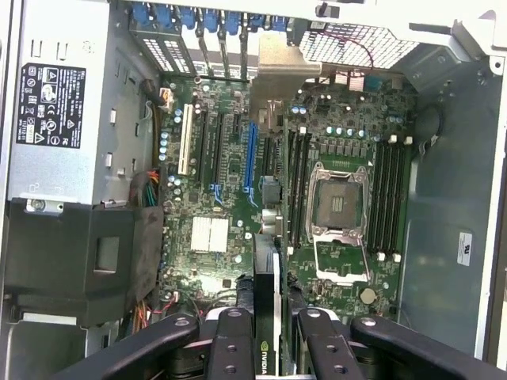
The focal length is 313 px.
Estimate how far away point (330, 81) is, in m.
0.380
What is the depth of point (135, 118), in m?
0.327
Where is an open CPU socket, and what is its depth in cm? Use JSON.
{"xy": [338, 202], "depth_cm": 39.7}
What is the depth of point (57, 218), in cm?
24.6
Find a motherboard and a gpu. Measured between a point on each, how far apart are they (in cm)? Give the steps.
Motherboard: pixel (214, 237), depth: about 38.8 cm
Gpu: pixel (268, 269), depth: about 13.7 cm
Difference in the image plane: about 5.8 cm
Depth difference = 38.8 - 13.7 = 25.1 cm
Distance = sqrt(difference in the image plane^2 + depth difference^2) = sqrt(5.8^2 + 25.1^2) = 25.8 cm
